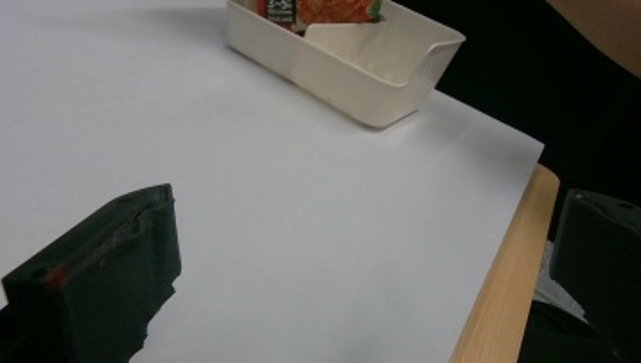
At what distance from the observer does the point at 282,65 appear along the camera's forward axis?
1.314 feet

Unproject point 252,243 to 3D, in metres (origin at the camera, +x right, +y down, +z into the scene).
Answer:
(-0.039, 0.035, 0.222)

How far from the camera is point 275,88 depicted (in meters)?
0.394

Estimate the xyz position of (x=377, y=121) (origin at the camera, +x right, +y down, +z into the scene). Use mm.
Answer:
(56, -58, 375)

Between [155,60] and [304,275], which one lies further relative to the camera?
[155,60]

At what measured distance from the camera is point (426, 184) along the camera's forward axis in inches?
13.05

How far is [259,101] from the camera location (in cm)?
36.3

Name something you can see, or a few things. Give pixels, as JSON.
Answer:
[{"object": "cream bin", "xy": [343, 58]}]

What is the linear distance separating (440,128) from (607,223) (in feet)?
1.247

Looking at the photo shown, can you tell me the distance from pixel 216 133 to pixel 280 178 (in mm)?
66

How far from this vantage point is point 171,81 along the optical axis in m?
0.344

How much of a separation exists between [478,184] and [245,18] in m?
0.282

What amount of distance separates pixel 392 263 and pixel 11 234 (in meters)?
0.200

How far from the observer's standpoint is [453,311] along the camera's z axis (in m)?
0.224

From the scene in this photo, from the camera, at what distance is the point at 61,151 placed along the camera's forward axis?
237mm

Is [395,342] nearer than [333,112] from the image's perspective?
Yes

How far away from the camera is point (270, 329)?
0.598ft

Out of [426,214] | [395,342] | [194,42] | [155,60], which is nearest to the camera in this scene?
[395,342]
